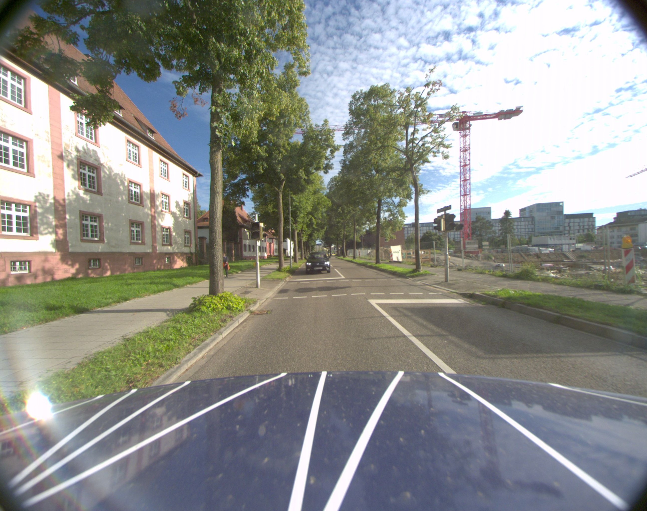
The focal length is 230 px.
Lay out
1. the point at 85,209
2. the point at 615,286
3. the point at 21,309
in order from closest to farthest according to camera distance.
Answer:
1. the point at 21,309
2. the point at 615,286
3. the point at 85,209

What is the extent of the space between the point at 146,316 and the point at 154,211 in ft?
63.3

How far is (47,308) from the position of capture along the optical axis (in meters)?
6.11

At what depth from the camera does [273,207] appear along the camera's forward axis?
20729 millimetres

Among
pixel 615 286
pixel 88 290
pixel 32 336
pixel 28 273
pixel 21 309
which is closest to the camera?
pixel 32 336

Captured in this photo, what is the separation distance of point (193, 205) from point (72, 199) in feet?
46.2

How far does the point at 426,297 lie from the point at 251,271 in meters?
15.2

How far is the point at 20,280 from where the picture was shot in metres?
11.4

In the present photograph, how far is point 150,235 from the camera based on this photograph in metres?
20.3

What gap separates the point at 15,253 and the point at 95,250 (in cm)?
408

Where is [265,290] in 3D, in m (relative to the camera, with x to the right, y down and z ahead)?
(-2.71, 1.50, 10.37)

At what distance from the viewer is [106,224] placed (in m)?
16.1

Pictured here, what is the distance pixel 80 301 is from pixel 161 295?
7.02 ft

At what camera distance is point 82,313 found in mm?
6016

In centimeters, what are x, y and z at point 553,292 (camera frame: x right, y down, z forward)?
(756, 114, 750)

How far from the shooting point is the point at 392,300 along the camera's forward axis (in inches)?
308

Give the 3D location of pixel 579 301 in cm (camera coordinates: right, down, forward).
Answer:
(707, 120, 631)

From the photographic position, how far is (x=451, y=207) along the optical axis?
965 centimetres

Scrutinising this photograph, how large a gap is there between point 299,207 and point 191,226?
516 inches

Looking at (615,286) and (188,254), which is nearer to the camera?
(615,286)

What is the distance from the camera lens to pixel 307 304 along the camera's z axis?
7707mm

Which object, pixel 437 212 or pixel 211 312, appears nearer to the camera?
pixel 211 312

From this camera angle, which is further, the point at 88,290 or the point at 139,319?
the point at 88,290
